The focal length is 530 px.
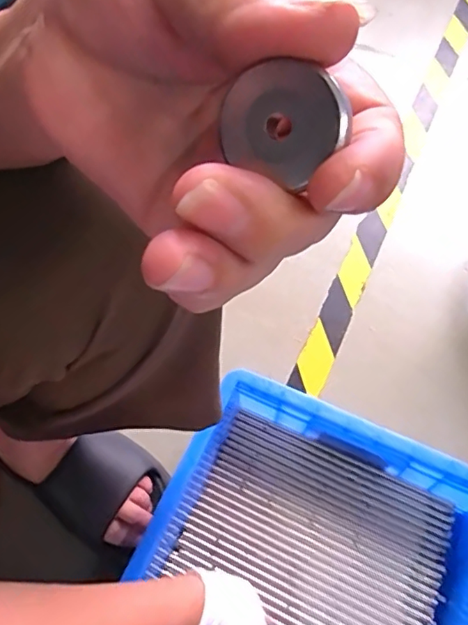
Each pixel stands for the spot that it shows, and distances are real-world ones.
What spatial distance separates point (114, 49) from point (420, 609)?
0.565 m

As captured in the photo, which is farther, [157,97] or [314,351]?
[314,351]

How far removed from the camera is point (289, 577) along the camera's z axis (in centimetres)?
54.9

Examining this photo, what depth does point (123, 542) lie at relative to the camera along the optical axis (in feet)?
1.785

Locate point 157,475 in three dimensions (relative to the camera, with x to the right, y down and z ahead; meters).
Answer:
(-0.082, 0.172, 0.578)

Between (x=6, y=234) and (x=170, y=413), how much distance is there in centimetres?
23.4

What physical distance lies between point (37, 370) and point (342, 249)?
1.842 ft

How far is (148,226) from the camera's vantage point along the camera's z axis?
17.5 cm

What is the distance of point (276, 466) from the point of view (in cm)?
59.5

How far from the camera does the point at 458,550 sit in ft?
1.833

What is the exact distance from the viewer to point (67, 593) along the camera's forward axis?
36.7 cm

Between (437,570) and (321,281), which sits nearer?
(437,570)

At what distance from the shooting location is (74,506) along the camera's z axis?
1.756 feet

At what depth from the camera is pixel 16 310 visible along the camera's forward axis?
0.271m

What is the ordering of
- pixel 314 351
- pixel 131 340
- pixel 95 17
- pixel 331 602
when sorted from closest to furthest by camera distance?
pixel 95 17
pixel 131 340
pixel 331 602
pixel 314 351

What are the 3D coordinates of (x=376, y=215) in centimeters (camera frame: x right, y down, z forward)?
(21.5, -14.6, 79.2)

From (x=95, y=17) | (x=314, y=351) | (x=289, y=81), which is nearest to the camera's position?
(x=289, y=81)

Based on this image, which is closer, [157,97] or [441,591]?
[157,97]

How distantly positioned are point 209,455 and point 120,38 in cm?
50.7

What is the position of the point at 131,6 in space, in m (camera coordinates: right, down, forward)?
(-0.026, -0.078, 0.131)

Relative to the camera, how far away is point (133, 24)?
134 mm

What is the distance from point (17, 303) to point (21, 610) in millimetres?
195

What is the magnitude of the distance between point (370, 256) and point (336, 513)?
1.246 feet
